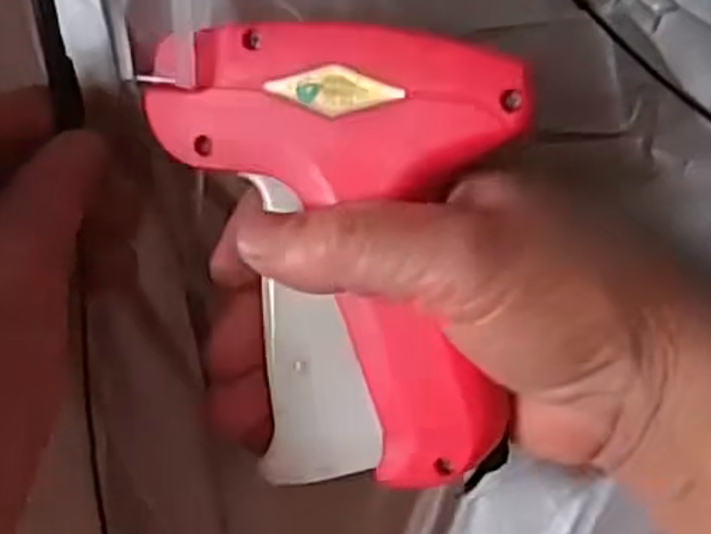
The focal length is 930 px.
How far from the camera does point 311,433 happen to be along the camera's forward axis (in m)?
0.257

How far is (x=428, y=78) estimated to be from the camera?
0.747ft

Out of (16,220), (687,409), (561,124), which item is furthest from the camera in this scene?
(561,124)

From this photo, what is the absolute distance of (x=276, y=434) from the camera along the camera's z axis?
0.260 m

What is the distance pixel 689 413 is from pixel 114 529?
173 millimetres

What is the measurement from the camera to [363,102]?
0.762 feet

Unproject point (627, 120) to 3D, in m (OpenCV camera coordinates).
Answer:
(0.081, -0.044, 0.275)

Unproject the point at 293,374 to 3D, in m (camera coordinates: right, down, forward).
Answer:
(-0.017, 0.029, 0.258)

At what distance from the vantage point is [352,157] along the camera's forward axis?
0.238 meters

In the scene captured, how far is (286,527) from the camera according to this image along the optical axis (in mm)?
286

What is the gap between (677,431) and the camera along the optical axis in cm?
21.8

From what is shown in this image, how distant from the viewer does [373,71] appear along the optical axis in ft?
0.760

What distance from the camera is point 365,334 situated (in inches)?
9.71

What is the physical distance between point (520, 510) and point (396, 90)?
0.133 m

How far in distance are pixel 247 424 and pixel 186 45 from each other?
0.337ft

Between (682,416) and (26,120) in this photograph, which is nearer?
(682,416)

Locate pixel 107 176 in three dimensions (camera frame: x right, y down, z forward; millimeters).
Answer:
(-74, -27, 286)

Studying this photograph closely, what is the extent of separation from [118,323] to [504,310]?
0.131 m

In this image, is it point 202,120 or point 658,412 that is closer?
point 658,412

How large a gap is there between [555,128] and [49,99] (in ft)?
0.464

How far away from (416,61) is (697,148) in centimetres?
9.7

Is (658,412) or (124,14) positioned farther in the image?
(124,14)

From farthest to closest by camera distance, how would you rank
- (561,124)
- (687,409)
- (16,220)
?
(561,124), (16,220), (687,409)
